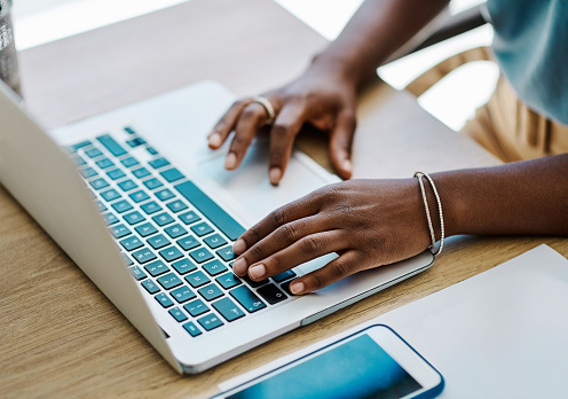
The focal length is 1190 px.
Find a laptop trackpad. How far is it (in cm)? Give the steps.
Location: (259, 182)
Endpoints: (199, 170), (336, 180)
Apparent span = √((336 - 199)² + (180 - 170)²) = 137 px
True span ≈ 12.8 cm
Distance from the camera = focal length × true span / apparent span = 1190 × 12.8 / 137 = 111.2 cm
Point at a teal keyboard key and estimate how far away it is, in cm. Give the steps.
Location: (211, 210)
Endpoints: (181, 184), (239, 235)
Apparent span = √((239 - 181)² + (235 - 184)²) = 77 px
True span ≈ 6.9 cm
Distance from the camera = focal length × true span / apparent span = 1190 × 6.9 / 77 = 106.6 cm
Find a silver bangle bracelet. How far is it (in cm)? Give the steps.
Location: (427, 212)
Endpoints: (423, 172), (440, 252)
Apparent span = √((440 - 423)² + (252 - 172)²) = 82 px
True span ≈ 7.0 cm
Distance from the camera = focal length × true span / apparent span = 1190 × 7.0 / 82 = 101.6 cm
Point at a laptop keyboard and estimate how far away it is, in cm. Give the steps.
Location: (172, 234)
Endpoints: (89, 140), (243, 317)
Apparent span = √((243 - 89)² + (317 - 140)²) = 235 px
True span ≈ 20.2 cm
Distance from the camera = focal length × true span / apparent span = 1190 × 20.2 / 235 = 102.3 cm
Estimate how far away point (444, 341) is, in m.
0.931
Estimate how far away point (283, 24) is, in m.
1.365
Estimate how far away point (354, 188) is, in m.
1.030
